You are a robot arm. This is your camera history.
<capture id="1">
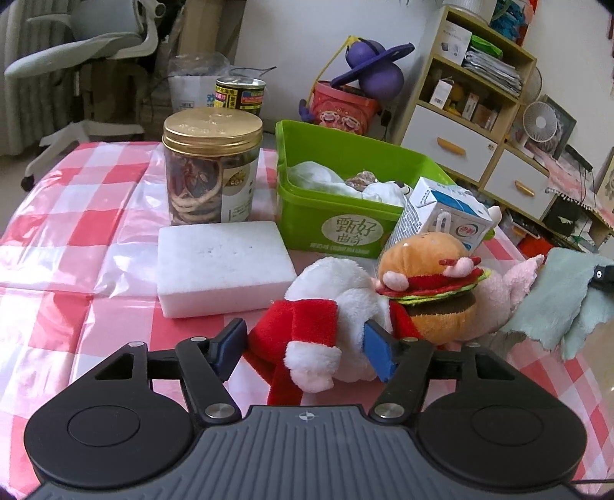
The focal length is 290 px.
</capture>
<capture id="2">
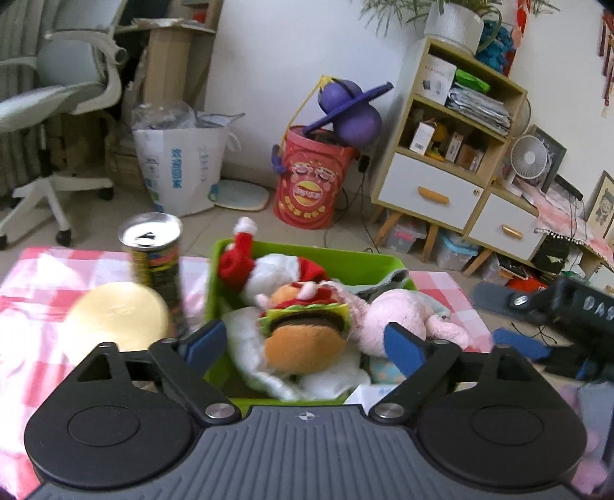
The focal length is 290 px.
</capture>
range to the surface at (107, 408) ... 5.1 cm.
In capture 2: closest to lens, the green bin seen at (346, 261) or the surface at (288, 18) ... The green bin seen at (346, 261).
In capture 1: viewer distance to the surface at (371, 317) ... 13.6 cm.
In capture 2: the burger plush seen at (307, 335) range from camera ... 20.7 cm.
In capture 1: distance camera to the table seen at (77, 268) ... 18.9 cm.
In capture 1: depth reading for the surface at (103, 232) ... 22.4 cm.
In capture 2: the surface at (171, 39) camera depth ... 76.4 cm.
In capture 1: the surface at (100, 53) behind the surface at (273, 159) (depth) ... 13.1 cm.
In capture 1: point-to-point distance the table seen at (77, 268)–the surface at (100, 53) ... 84.1 cm.
